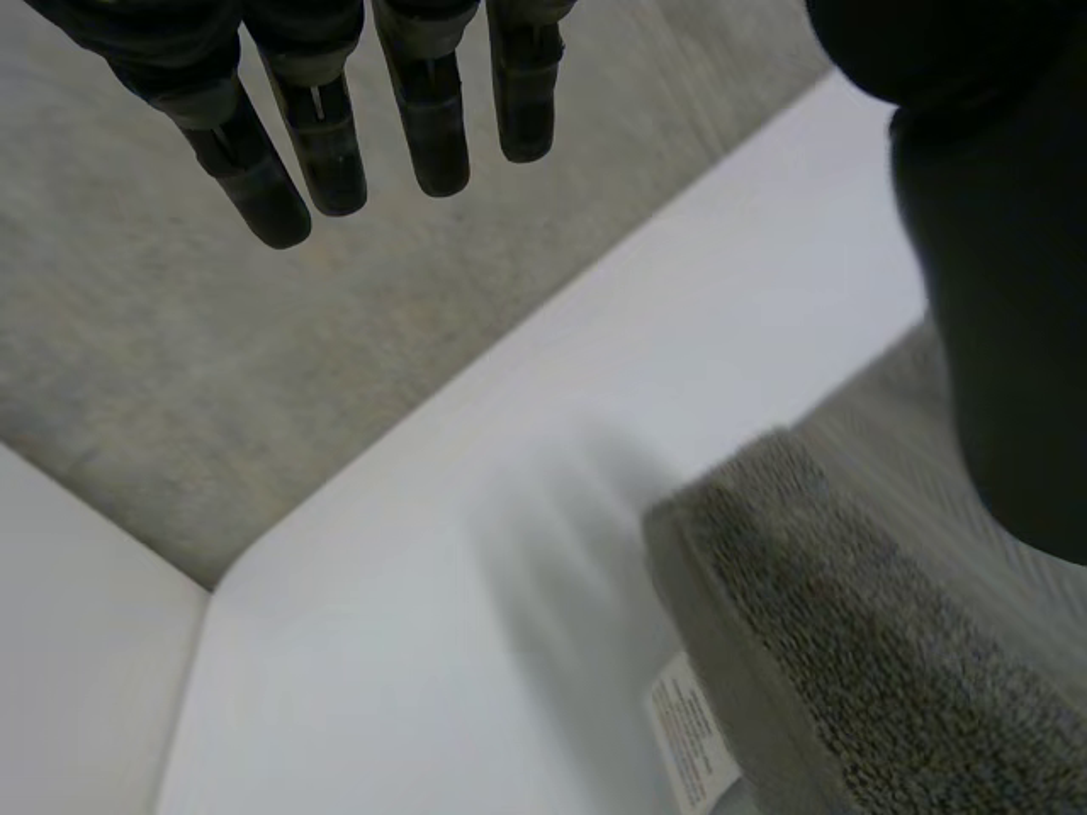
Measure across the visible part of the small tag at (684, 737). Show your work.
Actual size ≈ 1.9 cm
Endpoints: (660, 749), (715, 723)
Size in pixels = √((715 - 660)² + (749 - 723)²) = 61 px
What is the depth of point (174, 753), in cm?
38.9
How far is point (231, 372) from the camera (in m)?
0.508
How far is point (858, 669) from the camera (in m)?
0.180
